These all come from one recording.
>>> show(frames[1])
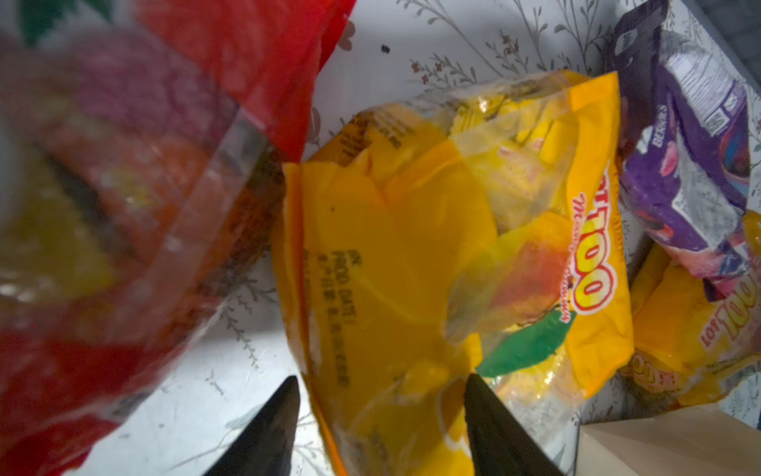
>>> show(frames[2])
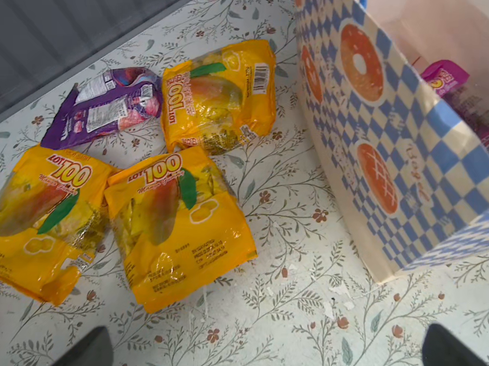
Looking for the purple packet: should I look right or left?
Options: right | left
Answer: left
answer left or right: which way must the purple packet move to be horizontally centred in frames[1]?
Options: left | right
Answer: left
